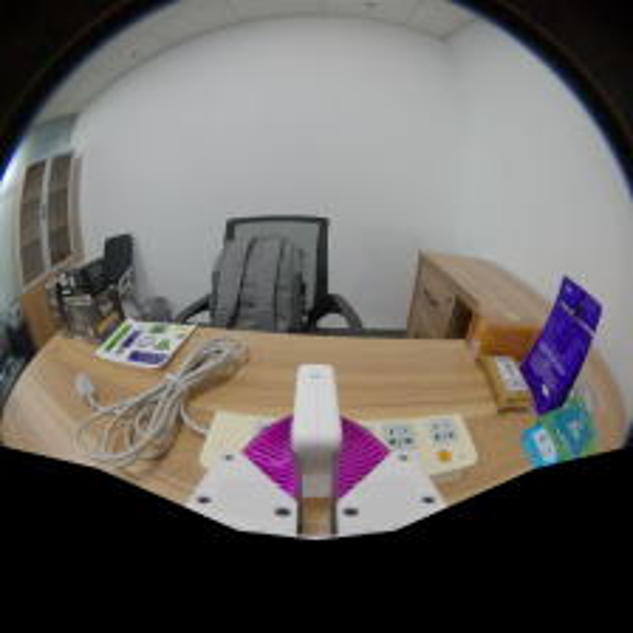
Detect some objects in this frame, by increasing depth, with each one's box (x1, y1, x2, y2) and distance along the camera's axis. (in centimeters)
white power strip: [201, 413, 478, 483], 19.2 cm
coiled white cable: [73, 336, 249, 466], 23.5 cm
small brown box: [480, 353, 534, 413], 24.7 cm
small brown box: [466, 308, 543, 362], 32.2 cm
wooden cabinet: [404, 252, 551, 339], 77.9 cm
gray backpack: [209, 237, 305, 333], 78.6 cm
black office chair: [175, 215, 365, 336], 90.0 cm
black office chair: [105, 235, 141, 311], 132.1 cm

